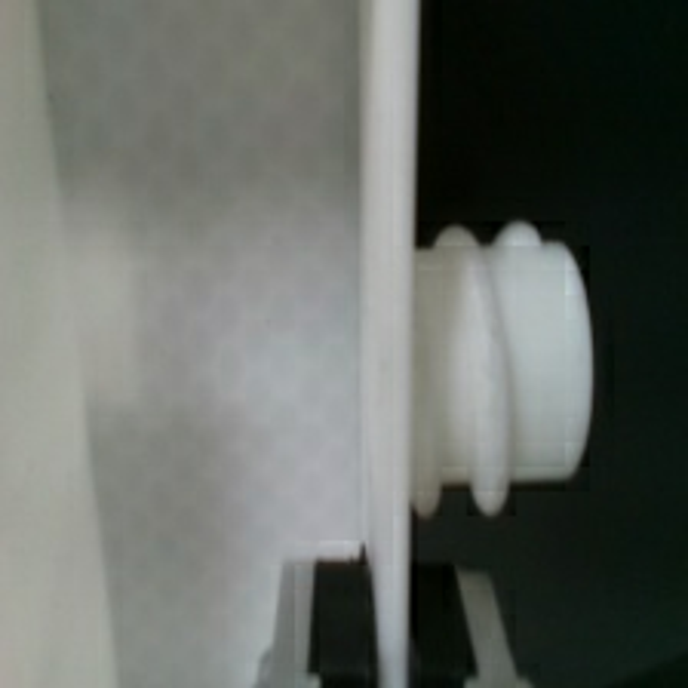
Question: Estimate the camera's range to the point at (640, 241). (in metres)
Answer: It's roughly 0.104 metres from the lens.

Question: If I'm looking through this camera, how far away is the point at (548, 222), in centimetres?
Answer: That's 10.2 centimetres.

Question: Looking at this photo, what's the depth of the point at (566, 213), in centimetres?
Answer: Roughly 10.2 centimetres.

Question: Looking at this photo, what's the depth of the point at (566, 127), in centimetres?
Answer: 9.9 centimetres from the camera.

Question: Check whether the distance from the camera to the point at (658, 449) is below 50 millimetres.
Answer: No

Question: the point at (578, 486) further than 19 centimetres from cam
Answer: No

